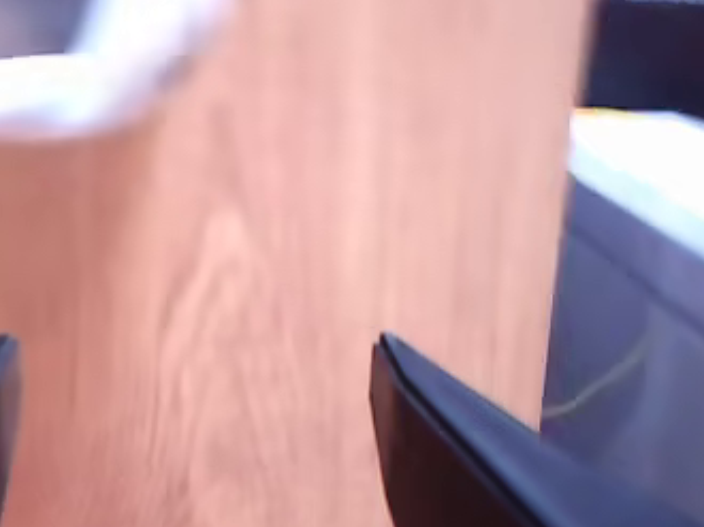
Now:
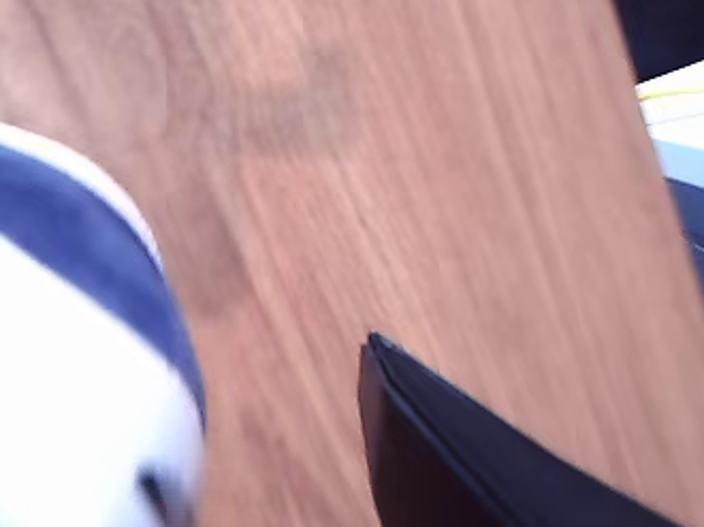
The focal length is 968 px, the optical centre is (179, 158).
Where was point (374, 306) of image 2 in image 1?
[345, 62]
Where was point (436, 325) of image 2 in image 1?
[382, 95]
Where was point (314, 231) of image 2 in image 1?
out of view
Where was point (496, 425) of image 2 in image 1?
on the gripper
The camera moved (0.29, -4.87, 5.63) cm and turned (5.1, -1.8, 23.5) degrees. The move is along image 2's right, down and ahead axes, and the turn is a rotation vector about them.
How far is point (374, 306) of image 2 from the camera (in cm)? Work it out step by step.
Match in image 1: (345, 62)
Lens distortion: small
With the camera's turn undone = (345, 62) rotated by (-5.1, 1.8, -23.5) degrees = (340, 82)
Shift in y = 82 - 306 = -224 px
Pixels from centre = 82 - 158 = -76 px
Depth = (focal length × move down - pixels from centre × move ahead) / shift = (968 × (-4.87) - (-76) × 5.63) / (-224) = (-4714.16 - (-427.88)) / (-224) = -4286.28 / (-224) = 19.1 cm
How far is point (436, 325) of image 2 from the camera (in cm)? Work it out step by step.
Match in image 1: (382, 95)
Lens distortion: small
With the camera's turn undone = (382, 95) rotated by (-5.1, 1.8, -23.5) degrees = (387, 97)
Shift in y = 97 - 325 = -228 px
Pixels from centre = 97 - 158 = -61 px
Depth = (focal length × move down - pixels from centre × move ahead) / shift = (968 × (-4.87) - (-61) × 5.63) / (-228) = (-4714.16 - (-343.43)) / (-228) = -4370.73 / (-228) = 19.2 cm
